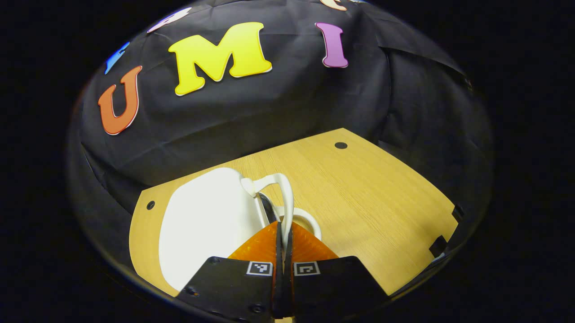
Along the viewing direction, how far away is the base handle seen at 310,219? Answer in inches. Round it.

Around 11 inches

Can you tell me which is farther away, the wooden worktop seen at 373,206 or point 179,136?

Point 179,136

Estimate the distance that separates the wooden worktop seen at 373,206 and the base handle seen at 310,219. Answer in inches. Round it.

Around 8 inches

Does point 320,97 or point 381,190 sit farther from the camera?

Point 320,97

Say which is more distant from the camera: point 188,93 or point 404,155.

Point 404,155

